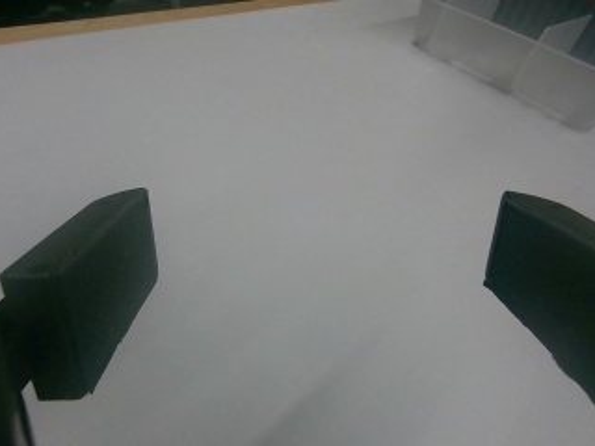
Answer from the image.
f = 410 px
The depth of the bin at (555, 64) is 0.362 m.
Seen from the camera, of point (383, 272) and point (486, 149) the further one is point (486, 149).
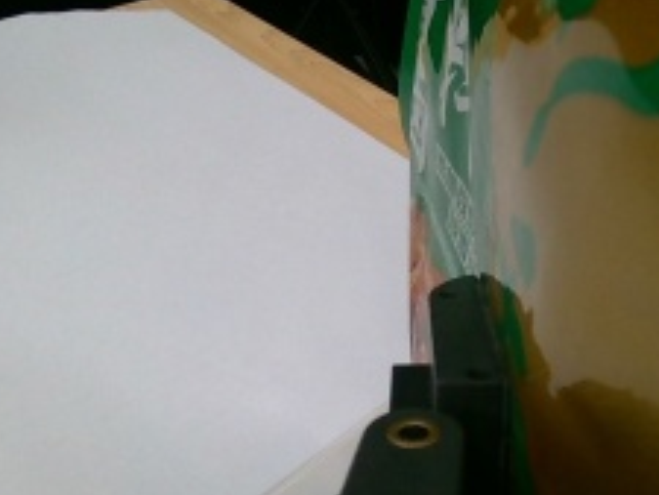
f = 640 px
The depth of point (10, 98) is 0.535 m.
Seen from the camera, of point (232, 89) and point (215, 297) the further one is point (232, 89).
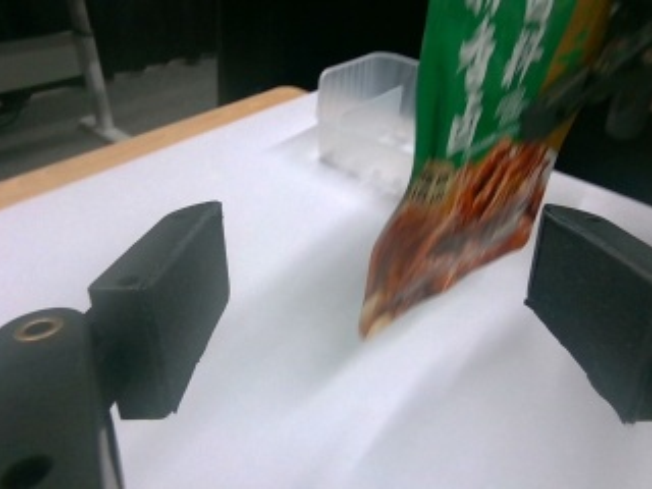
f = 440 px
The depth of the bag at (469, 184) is 0.213 m.
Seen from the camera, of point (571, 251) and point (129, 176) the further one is point (129, 176).
